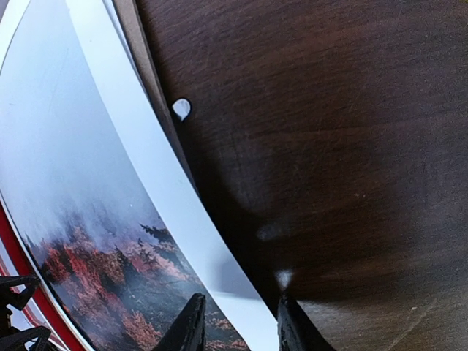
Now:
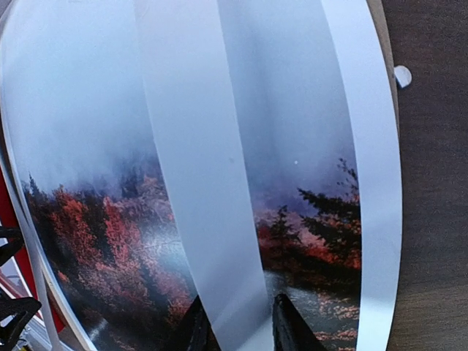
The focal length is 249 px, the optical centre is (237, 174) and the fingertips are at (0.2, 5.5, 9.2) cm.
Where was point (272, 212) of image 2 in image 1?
[135, 243]
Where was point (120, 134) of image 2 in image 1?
[56, 198]
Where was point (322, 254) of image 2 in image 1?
[177, 274]
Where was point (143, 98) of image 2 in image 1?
[57, 171]
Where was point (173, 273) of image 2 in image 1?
[112, 294]
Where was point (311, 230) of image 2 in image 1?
[161, 255]
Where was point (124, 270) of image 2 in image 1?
[91, 296]
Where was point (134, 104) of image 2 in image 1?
[55, 176]
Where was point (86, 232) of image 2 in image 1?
[64, 270]
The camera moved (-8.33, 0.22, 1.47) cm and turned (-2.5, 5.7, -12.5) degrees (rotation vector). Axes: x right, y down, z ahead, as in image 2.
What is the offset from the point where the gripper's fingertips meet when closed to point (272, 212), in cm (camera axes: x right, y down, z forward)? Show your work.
Match in image 1: (135, 243)
Lens distortion: large, but it has little effect on this depth
Corrected for the turn = (135, 243) rotated by (2.5, -5.7, 12.5) degrees = (94, 207)
Disparity in x = 94 − 272 = -178 px
Pixels from centre = 94 − 237 = -143 px
Depth = (focal length × move right − pixels from centre × move ahead) / disparity = (249 × (-8.33) − (-143) × 1.47) / (-178) = (-2074.17 − (-210.21)) / (-178) = -1863.96 / (-178) = 10.5 cm
Right of the camera = (x − centre x) × depth / focal length = (272 − 237) × 10.5 / 249 = 1.5 cm
Down from the camera = (y − centre y) × depth / focal length = (212 − 174) × 10.5 / 249 = 1.6 cm
Offset = (right, down, depth) − fingertips = (1.5, 1.6, 10.5) − (0.2, 5.5, 9.2) = (1.3, -3.9, 1.3) cm
Between the fingers? no
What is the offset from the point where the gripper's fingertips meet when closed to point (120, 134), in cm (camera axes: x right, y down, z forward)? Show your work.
Match in image 1: (56, 198)
Lens distortion: too large to triangulate
Depth ≈ 11.4 cm
Right of the camera ≈ -5.9 cm
Down from the camera ≈ -2.0 cm
Offset = (right, down, depth) − fingertips = (-5.9, -2.0, 11.4) − (0.2, 5.5, 9.2) = (-6.1, -7.5, 2.2) cm
Between the fingers? no
